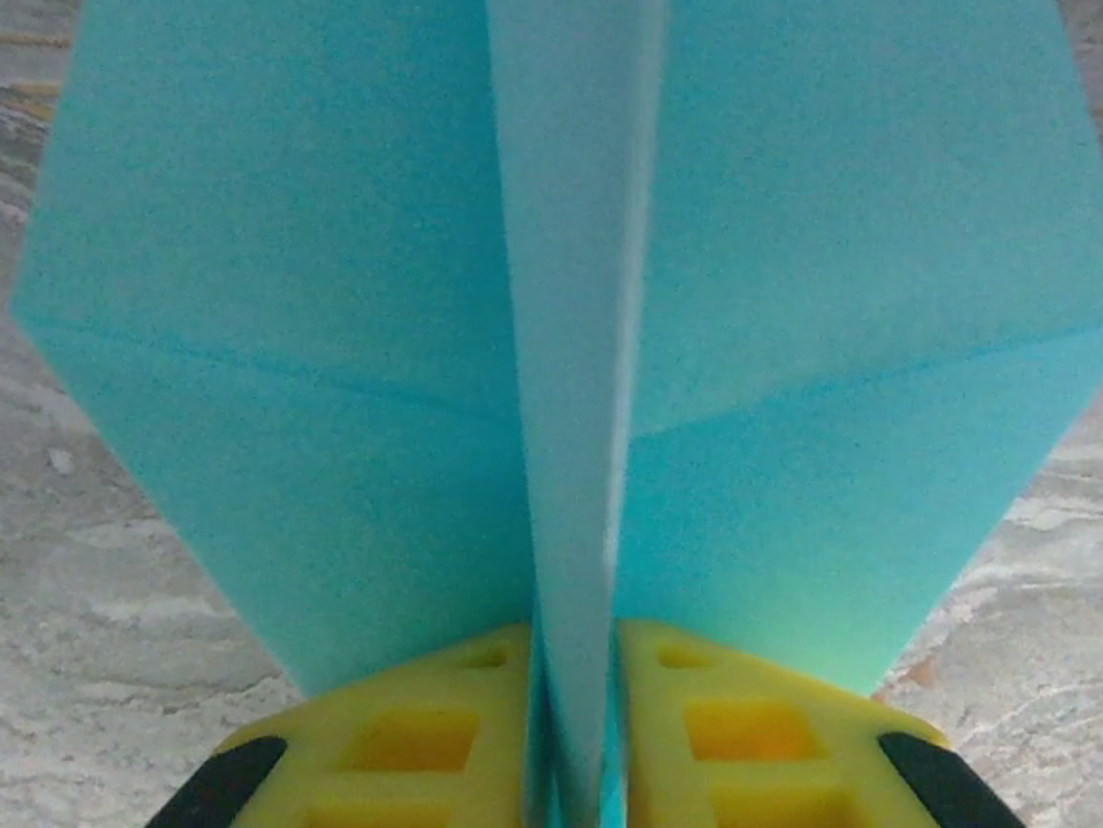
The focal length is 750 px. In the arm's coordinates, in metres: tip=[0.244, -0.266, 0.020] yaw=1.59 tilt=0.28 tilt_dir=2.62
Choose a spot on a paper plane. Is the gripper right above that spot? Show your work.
Paper plane: pixel (330, 301)
Going straight down, the gripper lands at: (579, 661)
Offset right in the picture ≈ -0.023 m
Offset up in the picture ≈ 0.047 m
Picture right, in the arm's axes = (cos(yaw), sin(yaw)) = (cos(1.59), sin(1.59)) = (-0.019, 1.000)
Picture up, in the arm's axes = (-sin(yaw), cos(yaw)) = (-1.000, -0.019)
Move = offset right · picture right + offset up · picture up = -0.023 · (-0.019, 1.000) + 0.047 · (-1.000, -0.019) = (-0.047, -0.024) m
Target = tip + move = (0.244, -0.266) + (-0.047, -0.024) = (0.197, -0.290) m
Distance to move = √((-0.047)² + (-0.024)²) = 0.053 m
Lined up (within 0.02 m)? 0.053 ≥ 0.02, so no
